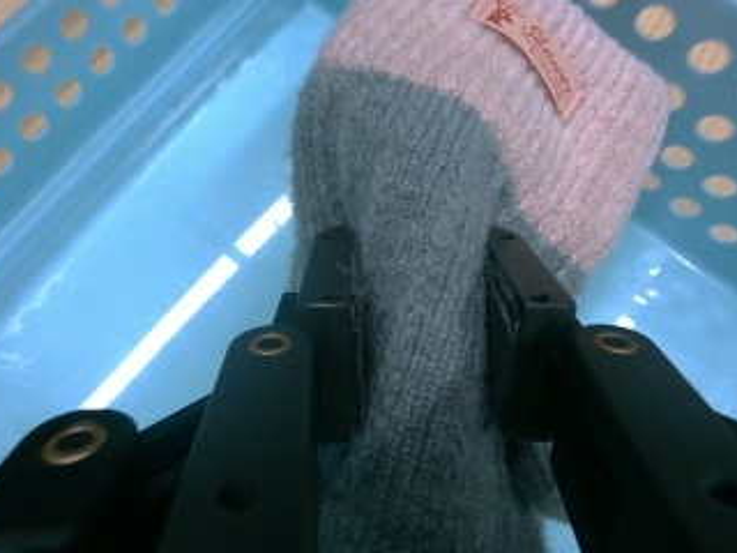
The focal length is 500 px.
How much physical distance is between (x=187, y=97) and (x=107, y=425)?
0.157m

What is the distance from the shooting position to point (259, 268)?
17.5 cm

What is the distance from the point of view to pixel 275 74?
192 mm

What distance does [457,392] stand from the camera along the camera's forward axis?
0.079 m

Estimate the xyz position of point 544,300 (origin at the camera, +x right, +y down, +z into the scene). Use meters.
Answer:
(0.027, 0.004, 0.076)

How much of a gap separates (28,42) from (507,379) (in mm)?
157

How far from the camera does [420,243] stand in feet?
0.279

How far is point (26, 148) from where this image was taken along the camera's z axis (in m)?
0.160

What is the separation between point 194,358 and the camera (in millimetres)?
167

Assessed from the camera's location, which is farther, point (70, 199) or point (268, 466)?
point (70, 199)

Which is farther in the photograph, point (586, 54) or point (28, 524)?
point (586, 54)

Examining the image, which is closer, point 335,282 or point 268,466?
point 268,466

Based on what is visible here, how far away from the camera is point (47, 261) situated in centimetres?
17.2

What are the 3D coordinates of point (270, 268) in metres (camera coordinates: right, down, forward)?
(-0.034, -0.003, 0.175)

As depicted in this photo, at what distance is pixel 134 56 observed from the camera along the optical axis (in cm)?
17.4

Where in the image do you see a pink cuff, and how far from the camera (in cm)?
(565, 160), 10.5 cm

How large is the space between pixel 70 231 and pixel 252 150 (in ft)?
0.225

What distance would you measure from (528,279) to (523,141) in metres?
0.036
